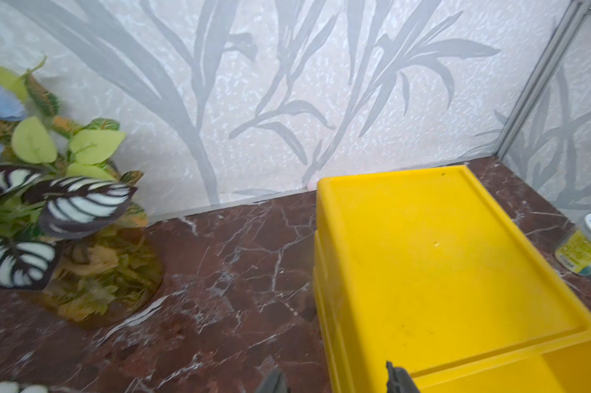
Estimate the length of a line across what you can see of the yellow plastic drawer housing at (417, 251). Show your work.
True span ≈ 19.8 cm
Endpoints: (385, 173), (469, 374)
Span in the image = √((469 − 385)² + (374 − 173)²) = 218 px
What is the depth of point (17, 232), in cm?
23.9
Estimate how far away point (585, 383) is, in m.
0.22
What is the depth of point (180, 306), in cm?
42.1
